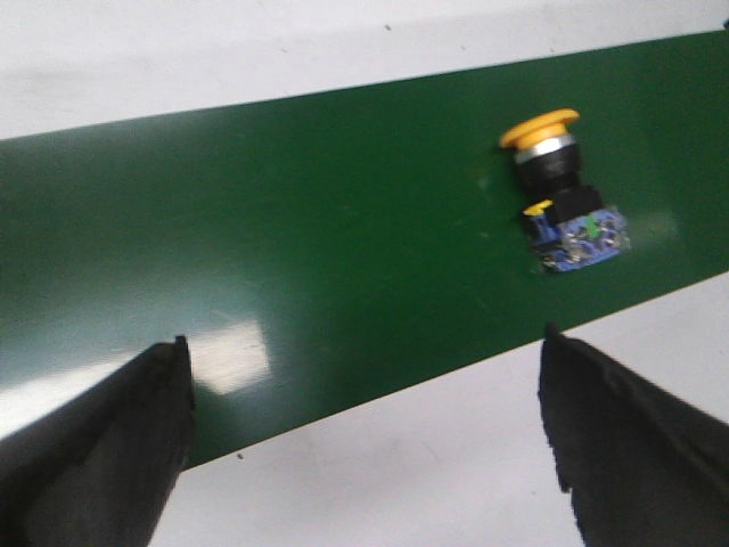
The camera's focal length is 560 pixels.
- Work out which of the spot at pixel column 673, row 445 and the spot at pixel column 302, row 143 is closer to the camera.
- Of the spot at pixel column 673, row 445 and the spot at pixel column 302, row 143, the camera is closer to the spot at pixel column 673, row 445.
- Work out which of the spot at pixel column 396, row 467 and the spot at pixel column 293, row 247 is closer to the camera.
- Of the spot at pixel column 396, row 467 and the spot at pixel column 293, row 247, the camera is closer to the spot at pixel column 293, row 247.
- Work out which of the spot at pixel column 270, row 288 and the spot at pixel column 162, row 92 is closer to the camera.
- Of the spot at pixel column 270, row 288 and the spot at pixel column 162, row 92, the camera is closer to the spot at pixel column 270, row 288.
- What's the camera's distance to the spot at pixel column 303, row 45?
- Looking through the camera, the spot at pixel column 303, row 45 is about 33.1 centimeters away.
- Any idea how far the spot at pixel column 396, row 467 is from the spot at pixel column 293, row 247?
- Between the spot at pixel column 396, row 467 and the spot at pixel column 293, row 247, the distance is 14.3 centimeters.
